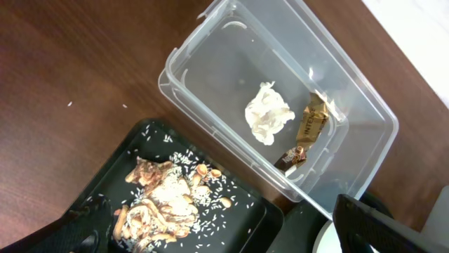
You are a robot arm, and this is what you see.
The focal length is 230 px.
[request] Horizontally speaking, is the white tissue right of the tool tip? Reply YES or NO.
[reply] YES
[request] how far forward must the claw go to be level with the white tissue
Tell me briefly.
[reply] The white tissue is 25.0 centimeters ahead.
